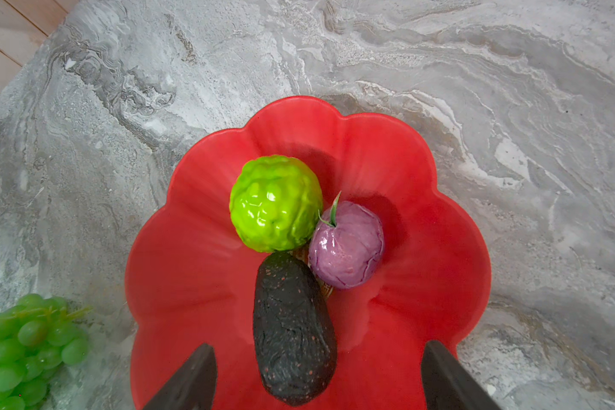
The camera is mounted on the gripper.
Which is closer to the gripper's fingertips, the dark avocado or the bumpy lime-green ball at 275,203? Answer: dark avocado
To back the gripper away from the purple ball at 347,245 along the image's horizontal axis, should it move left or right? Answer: left
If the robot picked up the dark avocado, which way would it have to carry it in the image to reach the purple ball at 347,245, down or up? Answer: up
